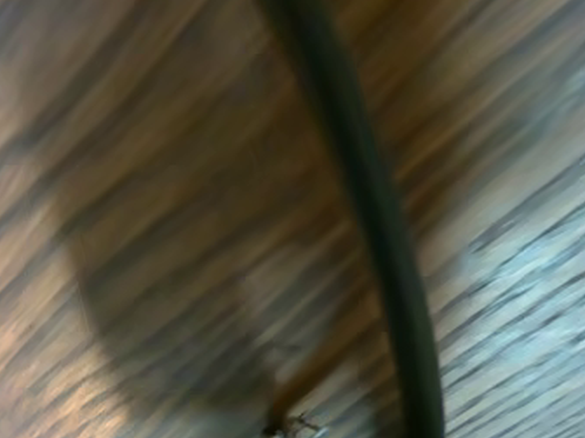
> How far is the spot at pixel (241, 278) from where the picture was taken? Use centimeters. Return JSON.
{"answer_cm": 7.8}
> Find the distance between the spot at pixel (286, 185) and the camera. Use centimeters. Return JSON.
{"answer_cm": 7.0}
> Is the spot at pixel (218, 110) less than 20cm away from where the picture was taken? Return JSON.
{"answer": true}
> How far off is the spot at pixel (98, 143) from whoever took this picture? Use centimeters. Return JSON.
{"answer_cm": 7.1}
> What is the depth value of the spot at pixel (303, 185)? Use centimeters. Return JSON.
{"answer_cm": 6.9}
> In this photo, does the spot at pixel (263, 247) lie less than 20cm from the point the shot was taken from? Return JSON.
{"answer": true}
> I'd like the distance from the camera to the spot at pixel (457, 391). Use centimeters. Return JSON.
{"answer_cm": 8.4}
